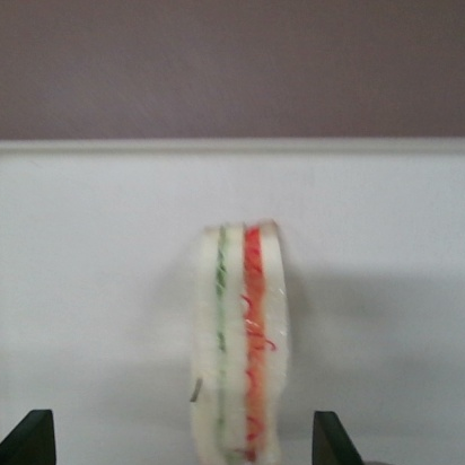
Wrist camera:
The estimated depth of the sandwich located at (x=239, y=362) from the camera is 23.0 cm.
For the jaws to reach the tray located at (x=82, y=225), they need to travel 7.8 cm left, 6.4 cm up and 14.0 cm forward.
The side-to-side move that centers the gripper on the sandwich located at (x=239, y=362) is 2.3 cm right.
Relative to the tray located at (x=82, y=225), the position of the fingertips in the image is lower.
